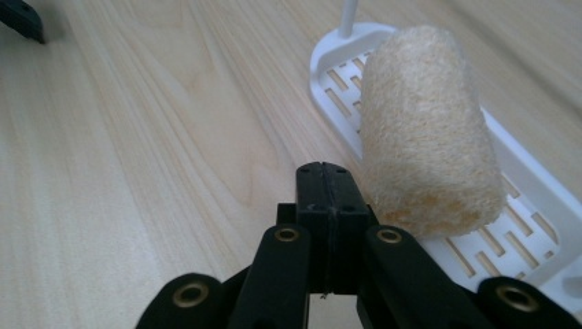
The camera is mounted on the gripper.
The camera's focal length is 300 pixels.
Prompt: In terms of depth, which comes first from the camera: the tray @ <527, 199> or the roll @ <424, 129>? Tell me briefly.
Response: Of the roll @ <424, 129> and the tray @ <527, 199>, the one nearer the lens is the roll.

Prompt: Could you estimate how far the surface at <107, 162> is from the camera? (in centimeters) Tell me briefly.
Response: Relative to the camera, the surface at <107, 162> sits at a depth of 15.6 cm.

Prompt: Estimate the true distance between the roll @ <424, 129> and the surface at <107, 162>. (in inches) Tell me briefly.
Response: Taking depth into account, the roll @ <424, 129> and the surface at <107, 162> are 6.0 in apart.

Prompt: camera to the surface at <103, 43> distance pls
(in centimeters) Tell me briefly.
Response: The camera is separated from the surface at <103, 43> by 19.1 cm.

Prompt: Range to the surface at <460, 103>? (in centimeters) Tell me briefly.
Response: The range from the camera to the surface at <460, 103> is 10.7 cm.

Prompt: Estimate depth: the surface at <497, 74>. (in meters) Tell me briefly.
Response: Looking through the camera, the surface at <497, 74> is about 0.180 m away.

